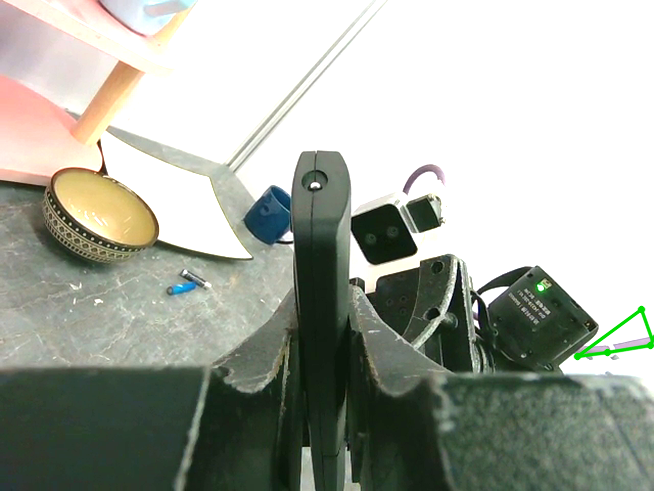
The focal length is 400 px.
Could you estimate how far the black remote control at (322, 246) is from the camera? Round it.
0.08 m
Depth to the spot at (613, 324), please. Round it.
0.68 m
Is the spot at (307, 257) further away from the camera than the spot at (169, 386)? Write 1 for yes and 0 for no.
1
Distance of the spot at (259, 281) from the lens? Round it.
0.67 m
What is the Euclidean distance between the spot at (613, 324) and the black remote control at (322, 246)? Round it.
0.78 m
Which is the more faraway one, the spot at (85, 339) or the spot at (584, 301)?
the spot at (584, 301)
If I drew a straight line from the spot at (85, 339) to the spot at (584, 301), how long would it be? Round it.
0.75 m
